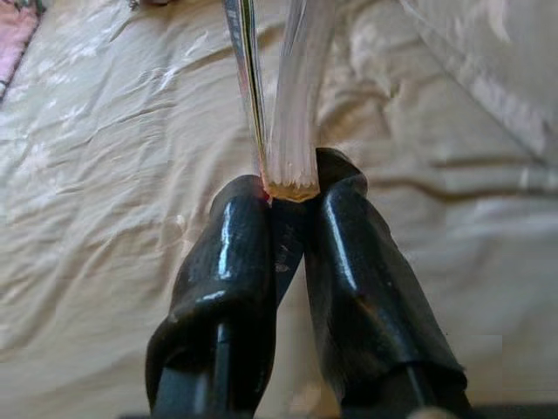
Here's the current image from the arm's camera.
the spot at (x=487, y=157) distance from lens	31.0 cm.
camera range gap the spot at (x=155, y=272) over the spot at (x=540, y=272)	11.5 cm.
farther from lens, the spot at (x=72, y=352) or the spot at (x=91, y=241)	The spot at (x=91, y=241).
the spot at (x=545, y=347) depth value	22.0 cm.
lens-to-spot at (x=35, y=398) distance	32.0 cm.
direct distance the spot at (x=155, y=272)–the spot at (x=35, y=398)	15.0 cm.
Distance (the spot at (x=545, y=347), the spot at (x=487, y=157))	16.3 cm.
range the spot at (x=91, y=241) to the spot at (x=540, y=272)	44.4 cm.
